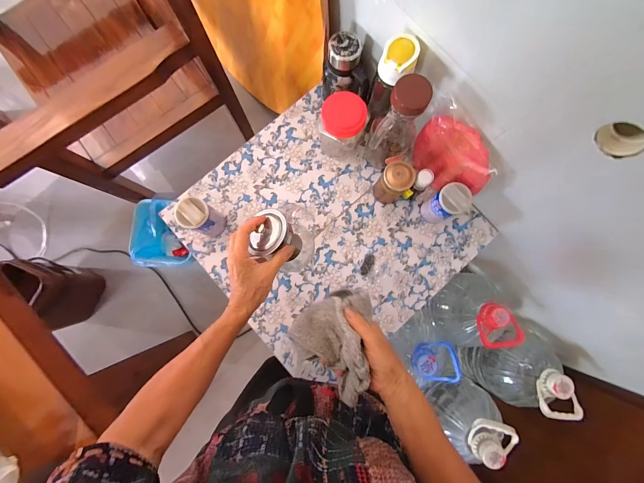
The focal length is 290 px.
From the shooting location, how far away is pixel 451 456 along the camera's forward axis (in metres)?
0.329

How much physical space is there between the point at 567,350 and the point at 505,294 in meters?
0.211

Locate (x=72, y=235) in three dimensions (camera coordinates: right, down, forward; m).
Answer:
(-1.046, -0.025, 1.198)

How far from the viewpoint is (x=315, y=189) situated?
2.313ft

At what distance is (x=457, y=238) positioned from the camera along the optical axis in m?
0.691

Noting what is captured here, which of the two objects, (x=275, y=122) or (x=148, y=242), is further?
(x=148, y=242)

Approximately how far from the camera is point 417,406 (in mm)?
348

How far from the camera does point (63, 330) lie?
1122 millimetres

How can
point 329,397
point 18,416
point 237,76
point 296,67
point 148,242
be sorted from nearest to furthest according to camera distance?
point 329,397 → point 18,416 → point 296,67 → point 148,242 → point 237,76

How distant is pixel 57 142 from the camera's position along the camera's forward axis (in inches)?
26.28

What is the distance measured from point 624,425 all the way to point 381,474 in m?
0.913

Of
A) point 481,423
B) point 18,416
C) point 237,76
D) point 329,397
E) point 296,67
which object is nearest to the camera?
point 329,397

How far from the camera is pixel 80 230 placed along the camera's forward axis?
1.209 metres

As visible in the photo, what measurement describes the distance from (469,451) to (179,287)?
1.138 m

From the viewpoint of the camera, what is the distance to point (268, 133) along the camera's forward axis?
0.721m

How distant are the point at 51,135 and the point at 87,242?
0.740m

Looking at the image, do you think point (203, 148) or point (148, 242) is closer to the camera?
point (148, 242)

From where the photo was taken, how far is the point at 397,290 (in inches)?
26.66

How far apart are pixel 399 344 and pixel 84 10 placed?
144.8 cm

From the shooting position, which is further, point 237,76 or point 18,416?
point 237,76

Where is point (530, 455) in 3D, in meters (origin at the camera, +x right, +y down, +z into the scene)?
(0.704, 0.721, 0.963)

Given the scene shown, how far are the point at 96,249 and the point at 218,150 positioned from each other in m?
0.681

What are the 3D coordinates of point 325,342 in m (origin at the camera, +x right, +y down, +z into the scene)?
(0.006, 0.142, 0.400)
